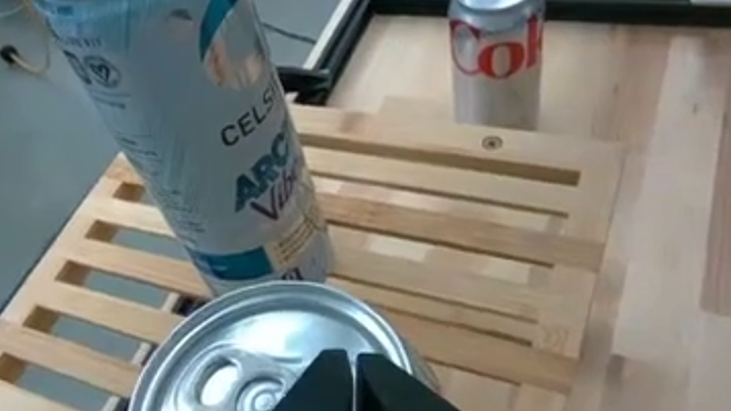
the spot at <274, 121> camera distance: 21cm.
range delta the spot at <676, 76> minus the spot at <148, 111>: 38cm.
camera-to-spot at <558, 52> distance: 61cm.
